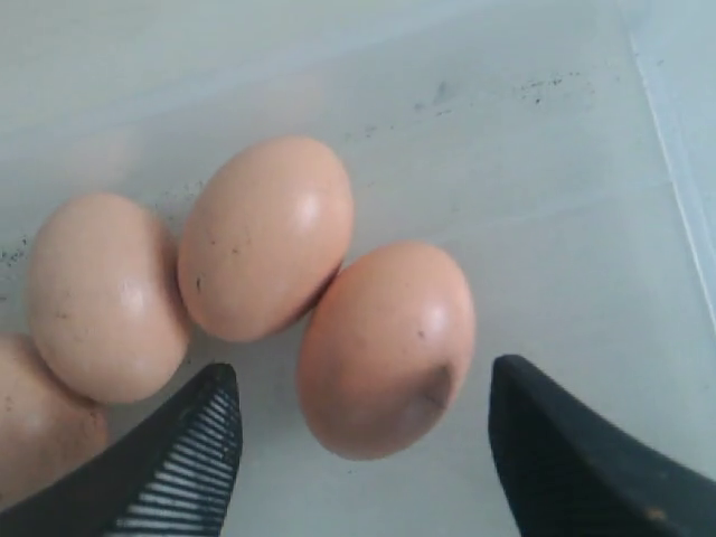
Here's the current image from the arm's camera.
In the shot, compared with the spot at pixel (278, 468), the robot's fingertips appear higher.
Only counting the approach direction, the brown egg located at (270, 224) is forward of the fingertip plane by 21 mm.
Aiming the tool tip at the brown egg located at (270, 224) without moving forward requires 21 mm to the left and 34 mm up.
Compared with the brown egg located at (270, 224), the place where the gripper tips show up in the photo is lower.
